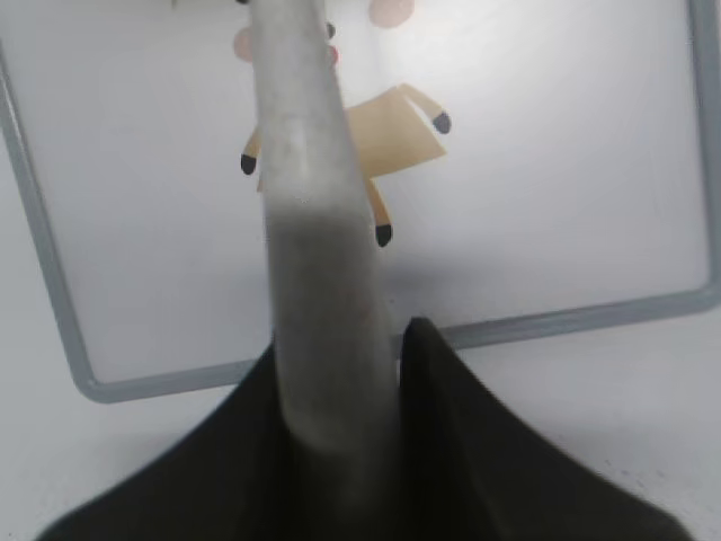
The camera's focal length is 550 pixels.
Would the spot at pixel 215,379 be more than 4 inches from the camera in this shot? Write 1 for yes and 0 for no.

1

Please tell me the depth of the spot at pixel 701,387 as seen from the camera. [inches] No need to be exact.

around 7 inches

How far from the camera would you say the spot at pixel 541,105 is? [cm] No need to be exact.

around 16 centimetres

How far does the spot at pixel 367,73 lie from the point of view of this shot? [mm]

around 167 millimetres

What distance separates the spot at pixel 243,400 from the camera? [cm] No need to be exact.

around 9 centimetres

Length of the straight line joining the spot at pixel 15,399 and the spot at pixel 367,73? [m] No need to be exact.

around 0.18 metres

